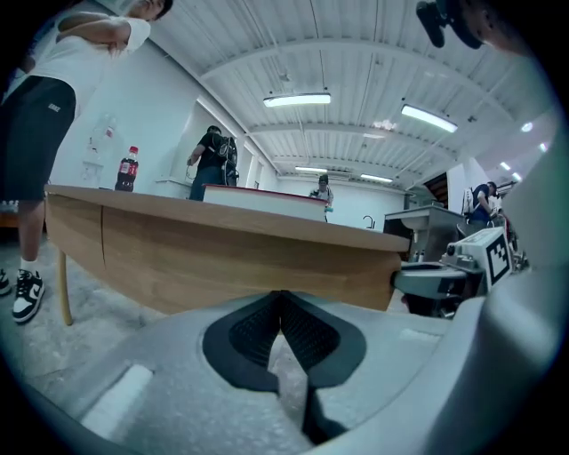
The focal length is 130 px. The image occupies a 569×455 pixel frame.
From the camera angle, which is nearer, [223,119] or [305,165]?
[223,119]

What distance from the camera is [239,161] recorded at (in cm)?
343.3

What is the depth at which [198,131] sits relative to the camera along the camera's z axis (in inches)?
80.21

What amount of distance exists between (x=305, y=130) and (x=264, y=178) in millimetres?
2542

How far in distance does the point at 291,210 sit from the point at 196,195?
153.7 cm

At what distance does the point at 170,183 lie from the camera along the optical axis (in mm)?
1355

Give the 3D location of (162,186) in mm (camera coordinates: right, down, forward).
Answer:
(-1573, -513, 1378)

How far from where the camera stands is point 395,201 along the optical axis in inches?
170.58

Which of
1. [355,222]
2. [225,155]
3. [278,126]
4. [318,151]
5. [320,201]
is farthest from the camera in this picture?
[355,222]

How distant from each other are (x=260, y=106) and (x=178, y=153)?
2.015 meters

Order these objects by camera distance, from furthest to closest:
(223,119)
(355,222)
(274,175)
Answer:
(274,175) > (355,222) > (223,119)

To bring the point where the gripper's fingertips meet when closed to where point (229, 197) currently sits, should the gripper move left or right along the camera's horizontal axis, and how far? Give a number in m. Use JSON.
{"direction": "left", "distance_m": 0.118}

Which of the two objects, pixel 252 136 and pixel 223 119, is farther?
pixel 252 136

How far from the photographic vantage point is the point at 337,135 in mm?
3025

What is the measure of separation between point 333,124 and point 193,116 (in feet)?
9.748

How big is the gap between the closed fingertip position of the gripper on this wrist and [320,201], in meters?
0.189

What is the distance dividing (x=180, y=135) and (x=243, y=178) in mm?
2313

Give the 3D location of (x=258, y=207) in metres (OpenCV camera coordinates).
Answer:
(-0.048, -0.035, 0.264)

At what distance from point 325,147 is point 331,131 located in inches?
42.86

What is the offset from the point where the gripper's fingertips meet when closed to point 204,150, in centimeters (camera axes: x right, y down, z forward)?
(-98.3, -99.6, 132.1)

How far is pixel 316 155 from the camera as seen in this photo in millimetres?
4260

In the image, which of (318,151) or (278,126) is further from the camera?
(318,151)

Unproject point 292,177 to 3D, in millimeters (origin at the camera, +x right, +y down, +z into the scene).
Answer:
(432, -1953, 5271)

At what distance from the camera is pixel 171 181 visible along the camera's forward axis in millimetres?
1359

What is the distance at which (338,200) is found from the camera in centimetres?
492.7

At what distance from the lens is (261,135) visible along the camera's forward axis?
3.561m
